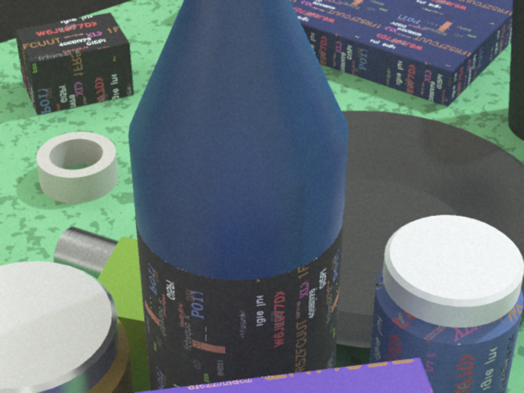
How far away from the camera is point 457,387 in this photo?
17.44 inches

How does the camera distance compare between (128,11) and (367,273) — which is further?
(128,11)

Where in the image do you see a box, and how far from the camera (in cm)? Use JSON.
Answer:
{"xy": [74, 63], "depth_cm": 71.1}

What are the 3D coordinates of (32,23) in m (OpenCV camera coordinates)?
(-0.207, -0.156, 0.990)

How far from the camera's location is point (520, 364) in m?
0.55

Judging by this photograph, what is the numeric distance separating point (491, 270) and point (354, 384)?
0.13 metres

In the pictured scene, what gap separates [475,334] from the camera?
1.408ft

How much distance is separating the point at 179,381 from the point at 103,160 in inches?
10.34

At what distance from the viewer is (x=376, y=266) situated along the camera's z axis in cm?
59.8

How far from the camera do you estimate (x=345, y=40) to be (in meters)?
0.75

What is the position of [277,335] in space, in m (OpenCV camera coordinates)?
(0.006, 0.049, 0.391)

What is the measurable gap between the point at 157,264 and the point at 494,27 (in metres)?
0.45

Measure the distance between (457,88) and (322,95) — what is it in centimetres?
39.0

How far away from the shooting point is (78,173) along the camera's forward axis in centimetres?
64.0

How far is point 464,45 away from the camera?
29.16 inches

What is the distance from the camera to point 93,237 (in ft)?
1.91

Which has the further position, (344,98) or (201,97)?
(344,98)

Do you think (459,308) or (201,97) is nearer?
(201,97)
